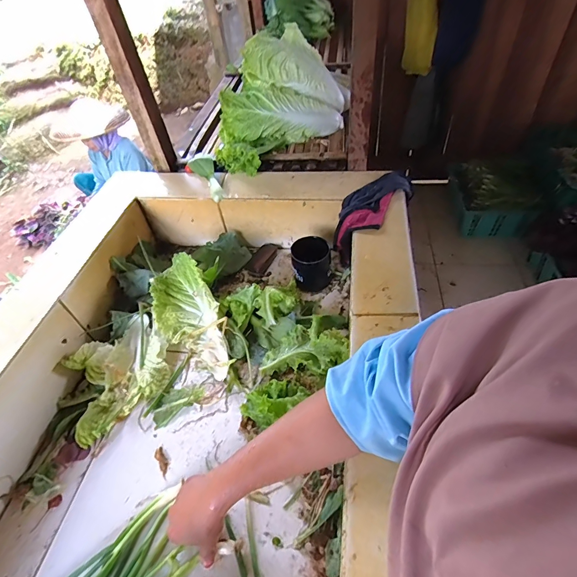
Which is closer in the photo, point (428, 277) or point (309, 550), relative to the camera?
point (309, 550)

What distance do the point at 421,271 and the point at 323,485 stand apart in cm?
137.9

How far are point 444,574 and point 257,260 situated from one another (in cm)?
65.7

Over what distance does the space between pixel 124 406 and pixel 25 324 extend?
0.204 m

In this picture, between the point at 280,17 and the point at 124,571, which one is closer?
the point at 124,571

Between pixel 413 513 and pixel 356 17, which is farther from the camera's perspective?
pixel 356 17

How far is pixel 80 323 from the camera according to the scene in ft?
2.133

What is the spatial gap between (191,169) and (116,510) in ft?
2.193

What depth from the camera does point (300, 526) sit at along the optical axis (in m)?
0.467

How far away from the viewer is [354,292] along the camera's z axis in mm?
552

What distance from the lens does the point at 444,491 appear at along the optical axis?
22.1 centimetres

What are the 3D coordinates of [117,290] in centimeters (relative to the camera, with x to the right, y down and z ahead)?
(-35.3, 0.3, 72.3)

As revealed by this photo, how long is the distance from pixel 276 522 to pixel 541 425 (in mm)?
412

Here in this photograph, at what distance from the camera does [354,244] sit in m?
0.621

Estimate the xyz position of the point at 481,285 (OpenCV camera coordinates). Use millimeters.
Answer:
(897, -16, 1624)

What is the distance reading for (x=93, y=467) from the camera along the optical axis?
548mm

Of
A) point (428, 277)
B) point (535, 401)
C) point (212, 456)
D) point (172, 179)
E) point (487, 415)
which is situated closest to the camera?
point (535, 401)

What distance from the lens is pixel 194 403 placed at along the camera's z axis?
0.599 meters

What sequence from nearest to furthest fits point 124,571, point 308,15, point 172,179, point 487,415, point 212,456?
point 487,415, point 124,571, point 212,456, point 172,179, point 308,15

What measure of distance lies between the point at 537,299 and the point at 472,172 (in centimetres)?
181.0

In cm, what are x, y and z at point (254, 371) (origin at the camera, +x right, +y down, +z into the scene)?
(-6.1, 14.9, 62.6)

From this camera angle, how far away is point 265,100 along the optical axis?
2.566 feet

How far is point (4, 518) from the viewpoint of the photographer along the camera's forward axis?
509mm
